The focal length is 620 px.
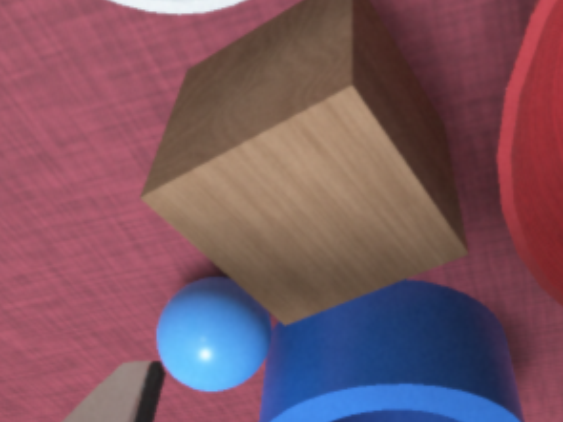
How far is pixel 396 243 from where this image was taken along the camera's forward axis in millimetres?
149

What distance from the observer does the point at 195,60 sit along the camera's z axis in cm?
18.5

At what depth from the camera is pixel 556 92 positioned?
0.15 m

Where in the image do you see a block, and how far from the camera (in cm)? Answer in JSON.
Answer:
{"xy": [310, 159], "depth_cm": 13.4}

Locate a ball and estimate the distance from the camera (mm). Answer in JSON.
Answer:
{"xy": [212, 335], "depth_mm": 219}

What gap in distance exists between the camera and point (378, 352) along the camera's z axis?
0.22 m

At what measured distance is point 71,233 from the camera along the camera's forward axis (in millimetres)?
240

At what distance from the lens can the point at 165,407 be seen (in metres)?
0.32

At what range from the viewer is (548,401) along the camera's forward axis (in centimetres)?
29.9
